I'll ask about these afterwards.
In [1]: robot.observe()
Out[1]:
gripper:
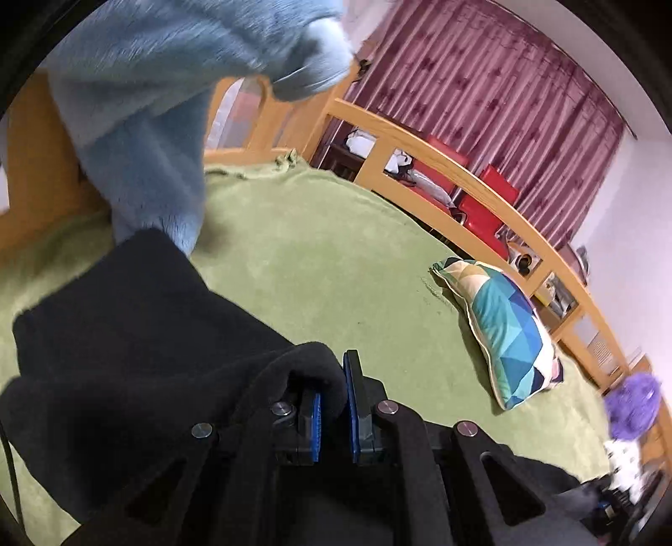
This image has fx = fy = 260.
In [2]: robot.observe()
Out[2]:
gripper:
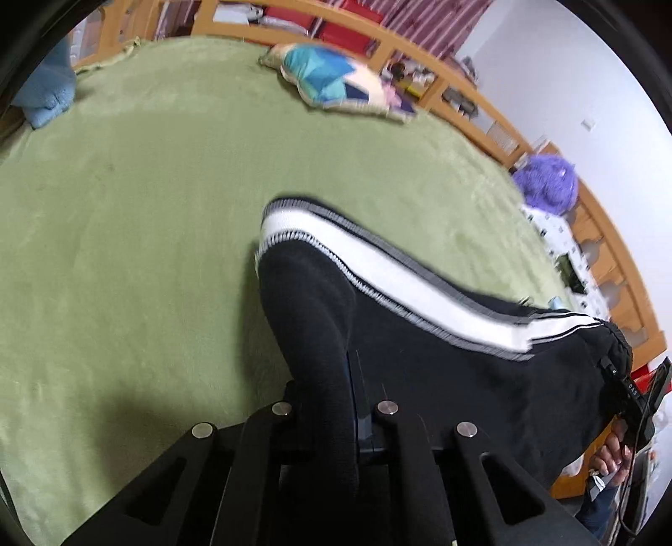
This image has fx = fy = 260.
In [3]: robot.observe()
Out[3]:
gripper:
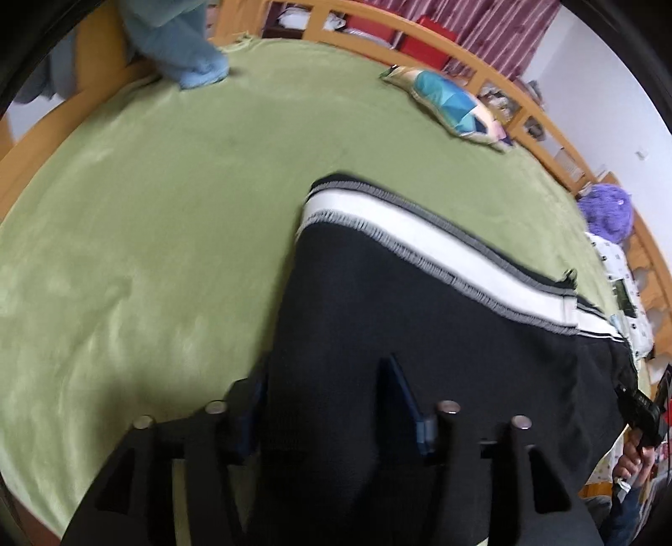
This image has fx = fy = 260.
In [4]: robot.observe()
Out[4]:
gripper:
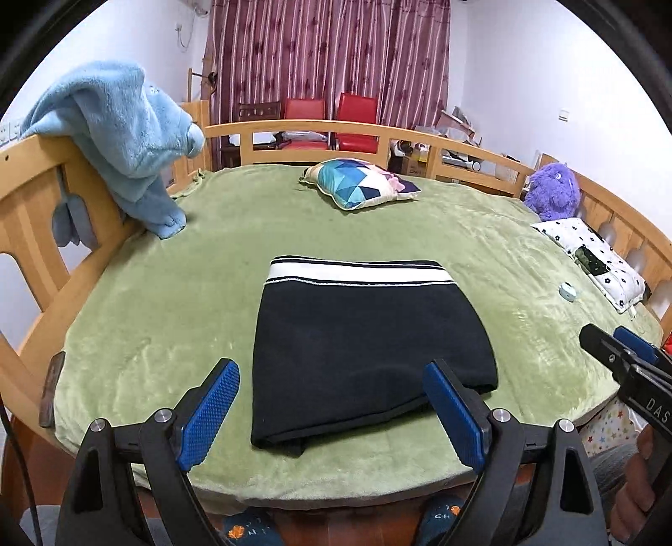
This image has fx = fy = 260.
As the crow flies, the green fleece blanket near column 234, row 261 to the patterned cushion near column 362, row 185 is nineteen inches.
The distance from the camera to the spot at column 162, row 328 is fourteen inches.
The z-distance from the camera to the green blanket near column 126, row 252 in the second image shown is six inches.
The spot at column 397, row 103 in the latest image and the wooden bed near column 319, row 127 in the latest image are sixty-four inches apart.
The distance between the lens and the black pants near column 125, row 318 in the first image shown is six inches.
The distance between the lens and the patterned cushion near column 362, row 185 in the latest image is thirty inches.
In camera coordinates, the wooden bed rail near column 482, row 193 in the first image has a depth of twenty-five inches.
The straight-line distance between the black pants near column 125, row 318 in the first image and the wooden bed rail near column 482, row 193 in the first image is thirty-two inches.
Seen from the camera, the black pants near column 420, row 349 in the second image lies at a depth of seven inches.
